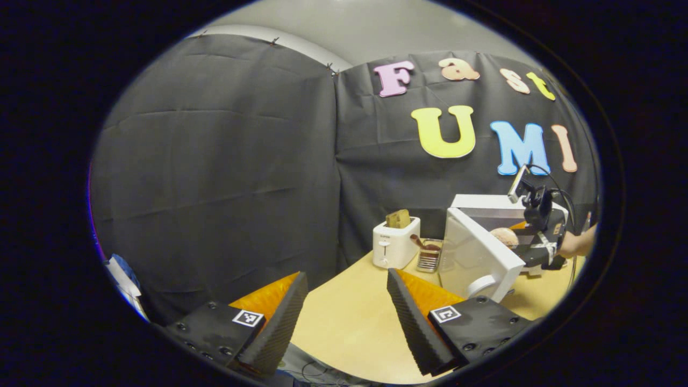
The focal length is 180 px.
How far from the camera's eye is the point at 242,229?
606mm

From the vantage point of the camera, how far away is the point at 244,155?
0.618 meters

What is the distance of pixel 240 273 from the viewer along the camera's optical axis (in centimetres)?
57.1

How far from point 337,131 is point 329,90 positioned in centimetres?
38.7

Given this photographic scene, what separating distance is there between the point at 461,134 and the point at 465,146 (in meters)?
0.080

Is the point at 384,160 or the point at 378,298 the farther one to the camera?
the point at 384,160

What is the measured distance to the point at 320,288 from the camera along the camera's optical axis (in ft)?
1.573

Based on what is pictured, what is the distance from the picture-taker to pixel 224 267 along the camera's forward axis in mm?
524

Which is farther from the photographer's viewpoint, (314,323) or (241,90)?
(241,90)

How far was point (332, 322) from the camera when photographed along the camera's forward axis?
0.323 meters

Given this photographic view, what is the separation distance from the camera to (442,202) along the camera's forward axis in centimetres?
79.8

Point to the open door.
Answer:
(481, 258)

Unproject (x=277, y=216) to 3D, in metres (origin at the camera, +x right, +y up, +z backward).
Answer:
(-0.296, -0.102, -0.730)

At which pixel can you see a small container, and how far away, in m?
(429, 257), 0.512 m

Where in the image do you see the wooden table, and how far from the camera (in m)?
[349,317], 0.339 m

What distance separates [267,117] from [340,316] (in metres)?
0.927

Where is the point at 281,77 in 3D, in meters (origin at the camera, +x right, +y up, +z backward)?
(-0.357, 0.784, -0.710)

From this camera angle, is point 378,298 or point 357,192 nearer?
point 378,298

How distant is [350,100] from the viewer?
1.025 meters

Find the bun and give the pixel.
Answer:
[504, 236]

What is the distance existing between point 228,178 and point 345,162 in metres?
0.669

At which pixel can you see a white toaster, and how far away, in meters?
[396, 243], 0.536 meters
